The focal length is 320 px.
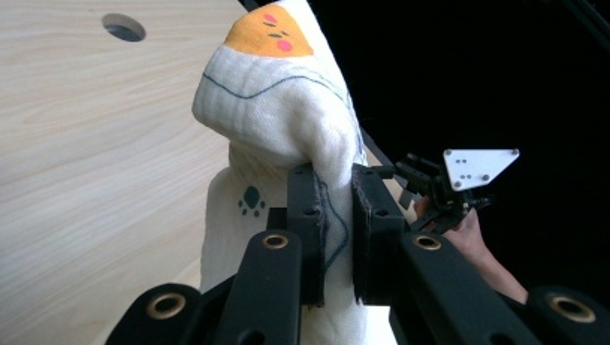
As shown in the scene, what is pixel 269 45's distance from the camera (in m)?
0.109

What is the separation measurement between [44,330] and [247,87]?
24.4 centimetres

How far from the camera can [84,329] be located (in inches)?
9.15

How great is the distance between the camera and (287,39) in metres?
0.113

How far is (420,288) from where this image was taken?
6.1 centimetres

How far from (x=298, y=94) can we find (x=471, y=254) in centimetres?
43.8

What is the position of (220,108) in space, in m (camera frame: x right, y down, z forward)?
(-0.027, -0.020, 0.101)

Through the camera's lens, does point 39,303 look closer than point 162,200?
Yes

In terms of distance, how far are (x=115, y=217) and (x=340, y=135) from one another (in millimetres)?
264

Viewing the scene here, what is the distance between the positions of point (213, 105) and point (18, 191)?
0.821 ft

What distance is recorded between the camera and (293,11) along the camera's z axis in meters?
0.129

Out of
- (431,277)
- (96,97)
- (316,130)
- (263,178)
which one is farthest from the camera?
(96,97)

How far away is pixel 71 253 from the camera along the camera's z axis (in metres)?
0.251

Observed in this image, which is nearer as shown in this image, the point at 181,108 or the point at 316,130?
the point at 316,130

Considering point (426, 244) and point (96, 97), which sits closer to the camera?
point (426, 244)

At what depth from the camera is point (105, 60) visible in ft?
1.176

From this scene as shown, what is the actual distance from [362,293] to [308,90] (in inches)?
2.30

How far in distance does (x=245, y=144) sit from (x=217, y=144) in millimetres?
300

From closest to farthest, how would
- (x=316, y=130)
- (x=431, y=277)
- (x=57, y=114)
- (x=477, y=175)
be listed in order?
(x=431, y=277), (x=316, y=130), (x=57, y=114), (x=477, y=175)

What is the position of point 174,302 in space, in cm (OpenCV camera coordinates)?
(-2.3, 2.3, 5.8)

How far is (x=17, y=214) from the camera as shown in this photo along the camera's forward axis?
24.3 centimetres

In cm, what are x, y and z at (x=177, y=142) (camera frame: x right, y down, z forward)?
(-14.3, -3.4, 35.9)

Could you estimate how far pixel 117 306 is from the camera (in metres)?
0.251
